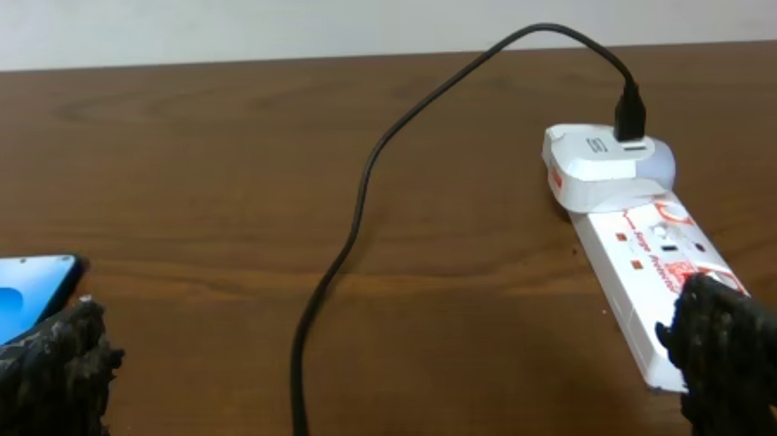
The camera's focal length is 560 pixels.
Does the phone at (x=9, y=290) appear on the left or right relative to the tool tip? Left
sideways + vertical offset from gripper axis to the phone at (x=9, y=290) Left by 221 mm, then down by 151 mm
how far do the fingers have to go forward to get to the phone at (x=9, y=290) 192 mm
